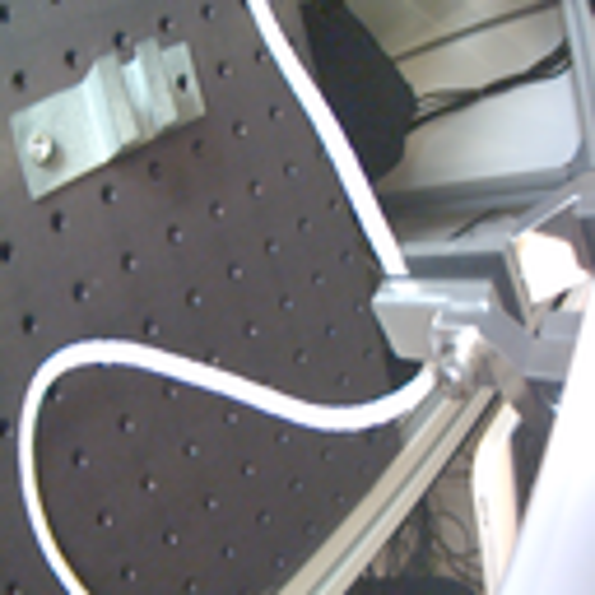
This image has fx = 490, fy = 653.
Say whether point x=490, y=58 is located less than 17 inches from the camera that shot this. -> No
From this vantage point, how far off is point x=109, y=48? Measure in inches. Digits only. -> 8.0
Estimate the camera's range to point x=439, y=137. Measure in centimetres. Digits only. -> 103.0
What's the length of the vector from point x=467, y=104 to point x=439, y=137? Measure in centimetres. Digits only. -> 9.9
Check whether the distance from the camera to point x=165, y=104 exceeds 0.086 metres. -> Yes
